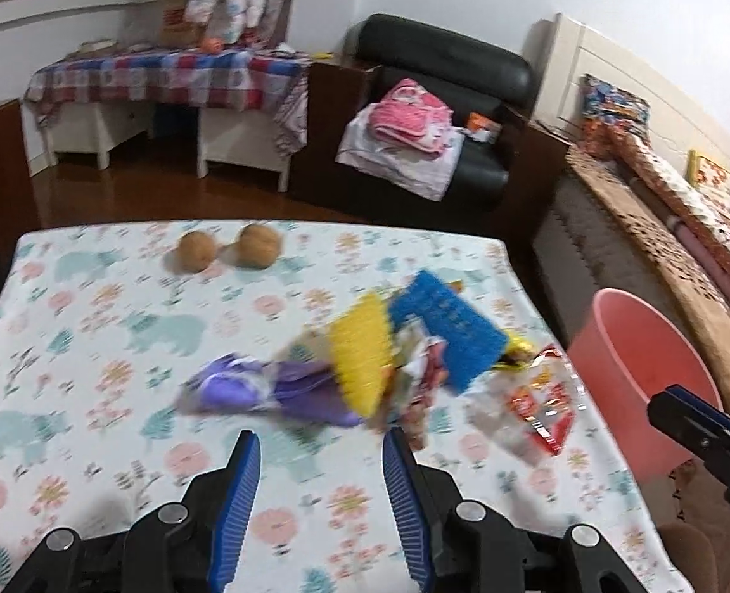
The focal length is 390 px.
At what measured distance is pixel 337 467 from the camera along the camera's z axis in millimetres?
212

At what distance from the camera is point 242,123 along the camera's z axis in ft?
4.38

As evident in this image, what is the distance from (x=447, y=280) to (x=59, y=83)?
1.84 metres

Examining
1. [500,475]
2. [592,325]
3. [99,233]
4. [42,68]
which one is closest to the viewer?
[500,475]

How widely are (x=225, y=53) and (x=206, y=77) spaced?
11.8cm

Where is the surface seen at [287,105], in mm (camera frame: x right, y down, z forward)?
(-248, -664, 1214)

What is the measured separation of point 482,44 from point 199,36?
48.91 inches

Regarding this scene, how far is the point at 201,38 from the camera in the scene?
1.26 meters

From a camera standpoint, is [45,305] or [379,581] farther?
[45,305]

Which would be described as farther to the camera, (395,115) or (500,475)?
(395,115)

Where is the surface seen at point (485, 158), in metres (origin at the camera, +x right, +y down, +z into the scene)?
(0.433, -0.497, 1.295)

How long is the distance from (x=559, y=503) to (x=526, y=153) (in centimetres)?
124.1

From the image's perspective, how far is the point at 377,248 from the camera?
38.9 cm

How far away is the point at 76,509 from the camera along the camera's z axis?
0.14 meters

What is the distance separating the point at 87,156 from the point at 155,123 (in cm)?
40.2

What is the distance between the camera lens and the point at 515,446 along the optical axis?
0.829 feet

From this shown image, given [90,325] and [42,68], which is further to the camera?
[42,68]

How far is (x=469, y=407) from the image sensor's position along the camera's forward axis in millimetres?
272

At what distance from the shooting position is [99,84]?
116.5 cm

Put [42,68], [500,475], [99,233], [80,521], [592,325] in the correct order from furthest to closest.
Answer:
1. [42,68]
2. [592,325]
3. [99,233]
4. [500,475]
5. [80,521]

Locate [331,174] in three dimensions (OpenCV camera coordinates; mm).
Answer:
(-112, -442, 1362)

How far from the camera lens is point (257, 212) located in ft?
4.47

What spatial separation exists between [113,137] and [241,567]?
1.92 metres
